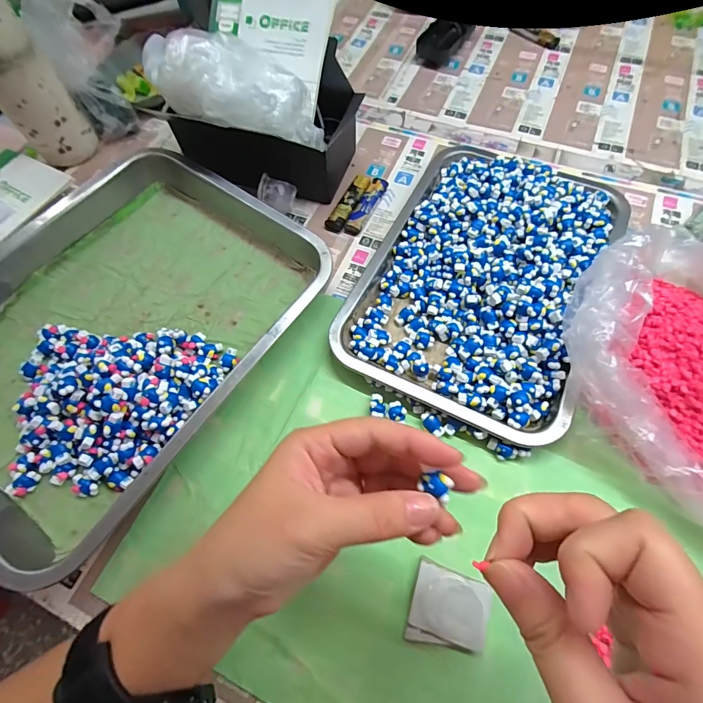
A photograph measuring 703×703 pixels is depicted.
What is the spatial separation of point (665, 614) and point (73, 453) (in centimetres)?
37.8

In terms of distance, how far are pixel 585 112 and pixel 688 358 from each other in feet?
1.191

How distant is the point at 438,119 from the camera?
50.5cm

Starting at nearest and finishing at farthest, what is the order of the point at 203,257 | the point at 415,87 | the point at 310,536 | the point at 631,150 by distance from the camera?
the point at 310,536
the point at 203,257
the point at 631,150
the point at 415,87

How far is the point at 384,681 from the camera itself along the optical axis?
250 mm

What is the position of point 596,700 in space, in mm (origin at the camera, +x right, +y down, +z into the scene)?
(77, 109, 121)

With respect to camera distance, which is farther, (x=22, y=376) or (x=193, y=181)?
(x=193, y=181)

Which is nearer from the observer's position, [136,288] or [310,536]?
[310,536]

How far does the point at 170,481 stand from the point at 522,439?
0.285 metres

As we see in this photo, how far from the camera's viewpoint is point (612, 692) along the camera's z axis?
122 millimetres

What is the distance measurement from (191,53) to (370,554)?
45.0cm

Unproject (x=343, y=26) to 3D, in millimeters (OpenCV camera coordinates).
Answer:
(-13, -511, 613)

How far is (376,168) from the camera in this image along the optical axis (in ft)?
1.554

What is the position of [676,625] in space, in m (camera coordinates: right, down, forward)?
(0.093, 0.079, 0.112)

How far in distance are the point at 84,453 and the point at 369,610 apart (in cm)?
24.7

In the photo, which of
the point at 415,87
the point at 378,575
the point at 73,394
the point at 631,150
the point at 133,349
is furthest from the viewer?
the point at 415,87

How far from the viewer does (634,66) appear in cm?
53.8

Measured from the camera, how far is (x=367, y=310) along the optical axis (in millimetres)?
371

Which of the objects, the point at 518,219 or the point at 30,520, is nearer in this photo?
the point at 30,520

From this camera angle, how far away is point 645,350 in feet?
1.053

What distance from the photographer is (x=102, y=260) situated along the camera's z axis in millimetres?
408

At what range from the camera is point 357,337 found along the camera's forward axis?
1.165ft

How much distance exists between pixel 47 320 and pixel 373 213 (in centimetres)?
34.8
